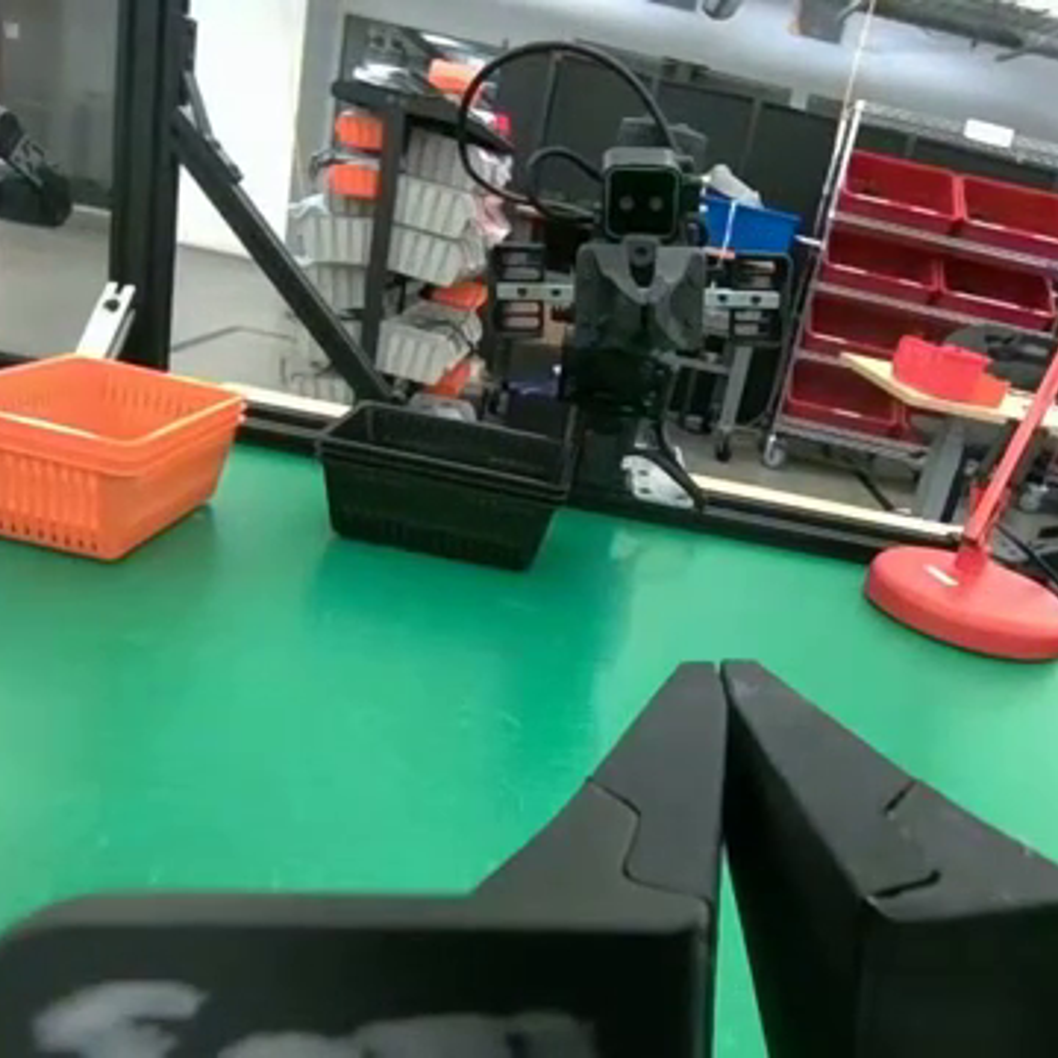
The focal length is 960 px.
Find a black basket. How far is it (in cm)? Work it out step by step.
Pixel: (445, 486)
Opposite edges: (323, 462), (554, 508)
Apparent size = √((554 − 323)² + (508 − 462)²) = 236 px
Physical size ≈ 13.7 cm
Distance = focal length × physical size / apparent size = 960 × 13.7 / 236 = 55.7 cm
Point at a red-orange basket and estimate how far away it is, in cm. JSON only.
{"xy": [77, 442], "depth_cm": 44.9}
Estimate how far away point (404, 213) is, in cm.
242.3
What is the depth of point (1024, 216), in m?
3.63
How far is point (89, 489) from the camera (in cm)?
46.0
